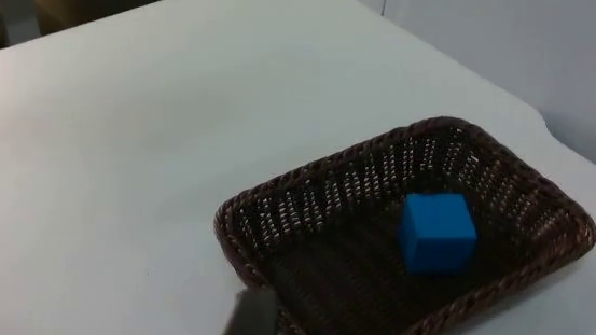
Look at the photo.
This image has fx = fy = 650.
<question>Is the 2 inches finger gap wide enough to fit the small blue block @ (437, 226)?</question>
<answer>no</answer>
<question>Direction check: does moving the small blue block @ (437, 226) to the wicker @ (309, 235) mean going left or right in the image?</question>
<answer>left</answer>
